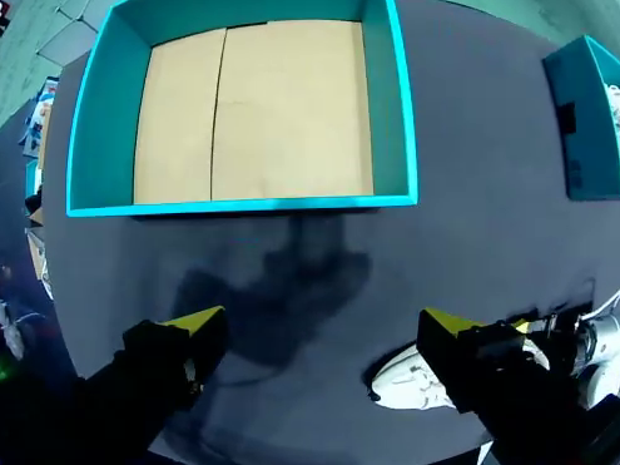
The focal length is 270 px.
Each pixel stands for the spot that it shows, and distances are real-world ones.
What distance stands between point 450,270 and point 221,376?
39.6cm

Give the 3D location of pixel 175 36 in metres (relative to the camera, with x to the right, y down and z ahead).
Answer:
(-0.231, -0.312, 0.305)

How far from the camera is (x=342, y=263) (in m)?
0.348

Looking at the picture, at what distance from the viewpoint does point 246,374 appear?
1.214ft

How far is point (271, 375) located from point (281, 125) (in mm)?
364

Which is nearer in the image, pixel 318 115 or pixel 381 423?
pixel 318 115

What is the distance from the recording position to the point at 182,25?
0.281 meters

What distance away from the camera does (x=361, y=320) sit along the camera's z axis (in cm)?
35.5

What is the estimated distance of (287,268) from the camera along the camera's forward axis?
13.78 inches

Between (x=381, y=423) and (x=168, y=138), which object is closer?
(x=168, y=138)

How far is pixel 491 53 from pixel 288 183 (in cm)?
42.4

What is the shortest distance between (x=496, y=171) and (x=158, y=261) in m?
0.536

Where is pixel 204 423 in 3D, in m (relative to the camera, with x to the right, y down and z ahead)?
(-0.213, 0.370, 0.388)

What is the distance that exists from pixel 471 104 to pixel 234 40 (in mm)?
378

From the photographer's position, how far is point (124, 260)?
14.07 inches

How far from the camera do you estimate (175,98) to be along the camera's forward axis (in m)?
0.325

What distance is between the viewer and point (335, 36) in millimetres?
307

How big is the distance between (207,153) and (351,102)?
8.12 inches

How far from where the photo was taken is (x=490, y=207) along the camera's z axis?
334 mm

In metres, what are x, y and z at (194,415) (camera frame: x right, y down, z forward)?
(-0.230, 0.353, 0.387)
